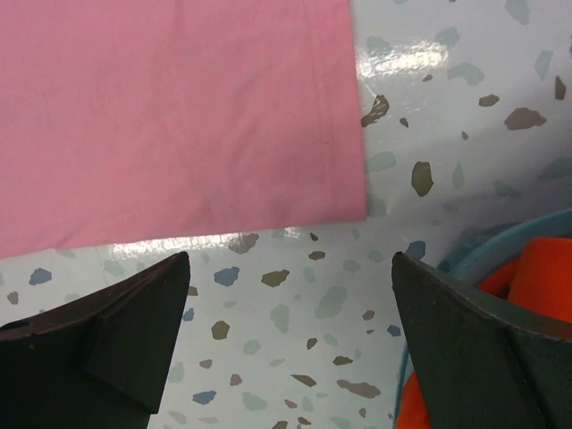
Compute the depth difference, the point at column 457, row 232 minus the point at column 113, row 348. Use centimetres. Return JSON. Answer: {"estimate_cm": 12.4}
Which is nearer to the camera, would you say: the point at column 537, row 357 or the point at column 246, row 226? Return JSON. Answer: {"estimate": "point at column 537, row 357"}
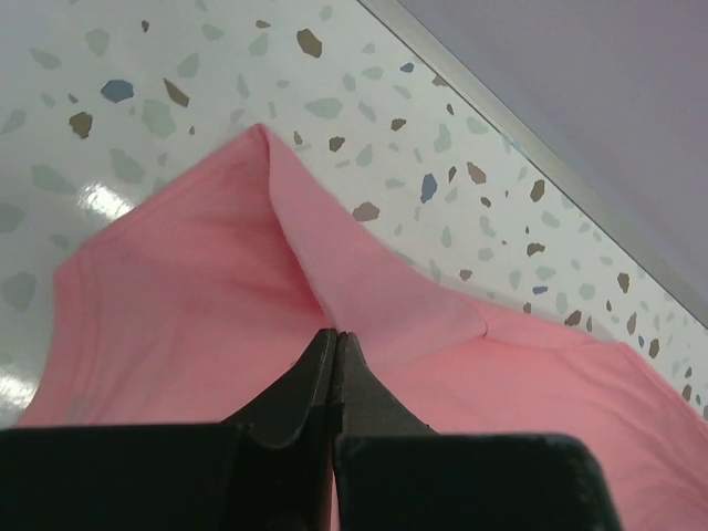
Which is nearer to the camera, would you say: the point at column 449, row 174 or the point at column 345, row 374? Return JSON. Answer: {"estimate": "point at column 345, row 374"}
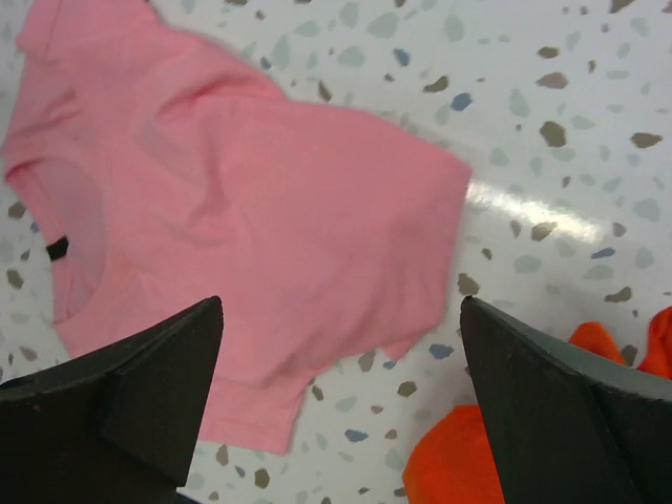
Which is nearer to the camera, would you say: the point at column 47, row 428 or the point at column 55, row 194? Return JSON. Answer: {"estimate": "point at column 47, row 428"}
